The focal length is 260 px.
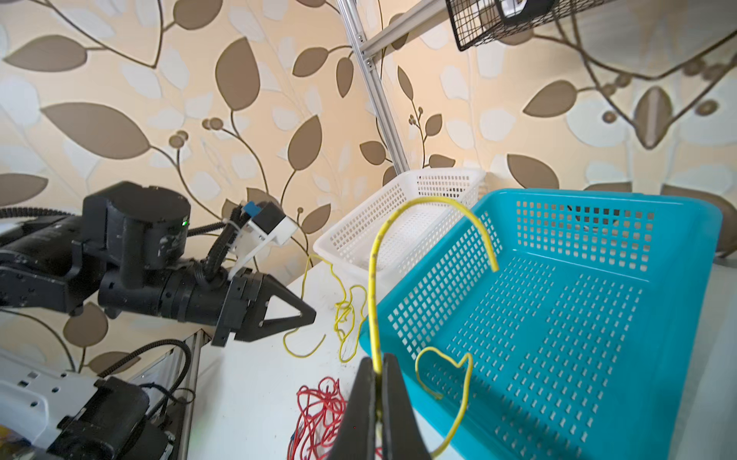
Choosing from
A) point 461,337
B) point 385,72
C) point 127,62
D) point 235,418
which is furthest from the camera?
point 385,72

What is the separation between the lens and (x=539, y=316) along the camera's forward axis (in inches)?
14.11

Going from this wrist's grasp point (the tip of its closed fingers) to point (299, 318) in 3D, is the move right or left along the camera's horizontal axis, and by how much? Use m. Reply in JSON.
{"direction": "left", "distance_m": 0.095}

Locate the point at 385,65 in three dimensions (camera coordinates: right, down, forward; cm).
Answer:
(2.1, -40.2, 70.3)

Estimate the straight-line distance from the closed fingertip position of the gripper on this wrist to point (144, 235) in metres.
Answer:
0.241

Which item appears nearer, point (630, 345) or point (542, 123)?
point (630, 345)

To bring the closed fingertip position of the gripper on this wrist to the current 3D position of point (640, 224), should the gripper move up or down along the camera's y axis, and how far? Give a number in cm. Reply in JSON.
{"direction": "up", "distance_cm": 4.8}

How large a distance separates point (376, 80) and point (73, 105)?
660mm

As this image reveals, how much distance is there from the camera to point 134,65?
524 mm

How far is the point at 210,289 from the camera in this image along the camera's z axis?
0.269 m

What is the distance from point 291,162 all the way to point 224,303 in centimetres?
52.3

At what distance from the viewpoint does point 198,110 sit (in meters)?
0.590

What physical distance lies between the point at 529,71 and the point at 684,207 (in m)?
0.272

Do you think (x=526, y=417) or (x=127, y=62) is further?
(x=127, y=62)

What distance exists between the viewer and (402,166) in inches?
33.95

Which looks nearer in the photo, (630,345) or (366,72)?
(630,345)

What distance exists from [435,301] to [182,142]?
2.083 ft

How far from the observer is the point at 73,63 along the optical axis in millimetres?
486

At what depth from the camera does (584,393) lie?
27.3cm

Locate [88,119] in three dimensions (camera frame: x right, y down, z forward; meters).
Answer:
(-0.572, -0.191, 0.510)

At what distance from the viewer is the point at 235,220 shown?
0.294 metres

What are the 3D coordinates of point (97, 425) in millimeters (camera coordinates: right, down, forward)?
(-362, 244, 333)

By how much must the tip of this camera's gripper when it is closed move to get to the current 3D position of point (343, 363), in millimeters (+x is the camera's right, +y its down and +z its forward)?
(-56, 168, 334)

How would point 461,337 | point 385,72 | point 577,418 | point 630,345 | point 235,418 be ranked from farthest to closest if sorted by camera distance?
point 385,72 → point 235,418 → point 461,337 → point 630,345 → point 577,418

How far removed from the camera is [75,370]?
0.580m

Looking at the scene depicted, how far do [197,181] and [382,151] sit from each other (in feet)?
1.700

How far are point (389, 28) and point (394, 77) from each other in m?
0.118
